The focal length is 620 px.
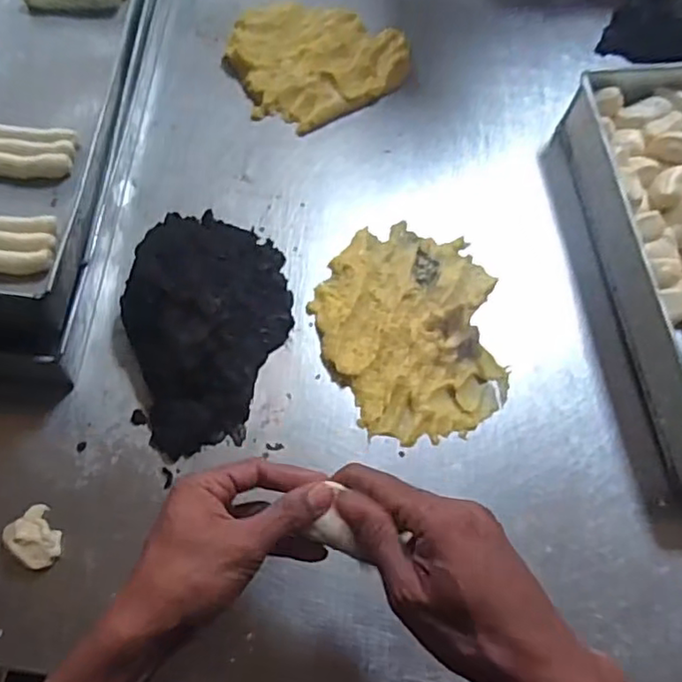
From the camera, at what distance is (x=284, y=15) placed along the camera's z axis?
76.9cm

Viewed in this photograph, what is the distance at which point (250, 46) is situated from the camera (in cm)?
73.7

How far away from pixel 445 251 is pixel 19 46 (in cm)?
48.5

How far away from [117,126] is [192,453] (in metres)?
0.310

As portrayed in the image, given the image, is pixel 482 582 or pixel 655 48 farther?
pixel 655 48

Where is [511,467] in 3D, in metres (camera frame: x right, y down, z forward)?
(0.134, 0.110, 0.550)

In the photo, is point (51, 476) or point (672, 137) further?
point (672, 137)

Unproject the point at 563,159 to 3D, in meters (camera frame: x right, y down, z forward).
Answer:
(0.213, -0.178, 0.730)

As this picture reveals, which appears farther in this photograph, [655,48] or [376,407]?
[655,48]

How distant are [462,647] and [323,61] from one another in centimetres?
62.5

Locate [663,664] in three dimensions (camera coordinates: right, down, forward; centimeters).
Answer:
(22.7, 24.0, 49.1)

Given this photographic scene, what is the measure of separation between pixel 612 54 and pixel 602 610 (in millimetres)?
613

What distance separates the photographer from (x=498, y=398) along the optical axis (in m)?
0.577

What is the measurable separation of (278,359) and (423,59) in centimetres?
42.3

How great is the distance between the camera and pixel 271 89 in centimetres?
70.9

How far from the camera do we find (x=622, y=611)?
19.79 inches

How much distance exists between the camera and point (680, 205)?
0.661 metres

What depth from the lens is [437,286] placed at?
61.1cm

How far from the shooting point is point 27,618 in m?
0.420

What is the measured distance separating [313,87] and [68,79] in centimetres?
25.8

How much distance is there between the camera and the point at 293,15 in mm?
774

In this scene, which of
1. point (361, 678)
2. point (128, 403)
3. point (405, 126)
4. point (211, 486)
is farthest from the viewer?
point (405, 126)

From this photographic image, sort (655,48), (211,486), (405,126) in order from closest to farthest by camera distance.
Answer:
(211,486), (405,126), (655,48)
